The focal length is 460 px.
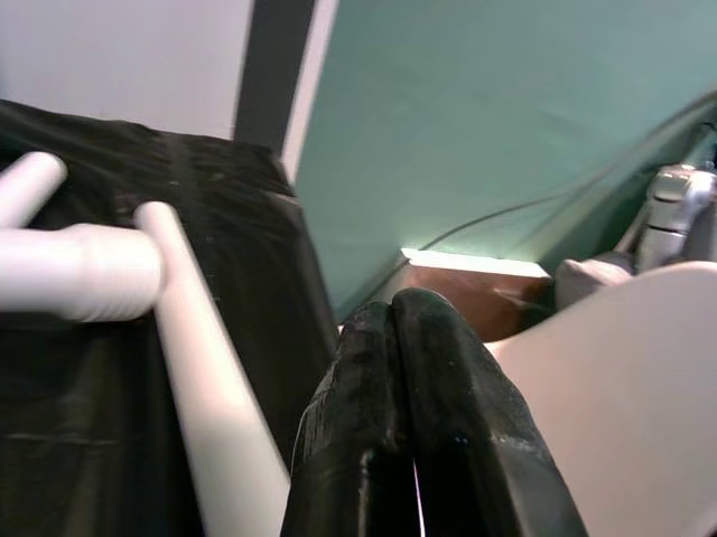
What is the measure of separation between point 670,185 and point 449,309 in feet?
3.096

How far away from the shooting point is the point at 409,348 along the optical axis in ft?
0.238

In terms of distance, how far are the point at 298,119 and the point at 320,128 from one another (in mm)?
73

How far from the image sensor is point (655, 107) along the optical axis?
30.92 inches

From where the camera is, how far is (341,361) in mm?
75

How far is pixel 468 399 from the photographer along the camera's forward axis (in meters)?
0.061

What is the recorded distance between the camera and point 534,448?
6.0cm

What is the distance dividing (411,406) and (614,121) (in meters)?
0.878

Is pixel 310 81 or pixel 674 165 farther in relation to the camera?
pixel 674 165

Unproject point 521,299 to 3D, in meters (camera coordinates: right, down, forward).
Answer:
(0.328, 0.076, 0.929)

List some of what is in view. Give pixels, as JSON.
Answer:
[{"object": "slanted leg", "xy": [208, 359]}]

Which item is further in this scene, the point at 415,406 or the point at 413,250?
the point at 413,250

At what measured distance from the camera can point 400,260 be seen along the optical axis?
0.853 m

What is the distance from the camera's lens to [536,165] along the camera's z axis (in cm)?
79.7

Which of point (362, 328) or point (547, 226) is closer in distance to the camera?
point (362, 328)

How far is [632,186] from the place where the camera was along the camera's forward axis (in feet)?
2.765

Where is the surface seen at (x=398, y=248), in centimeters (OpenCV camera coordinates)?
(6.9, -2.4, 84.4)

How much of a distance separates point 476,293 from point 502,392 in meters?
0.867
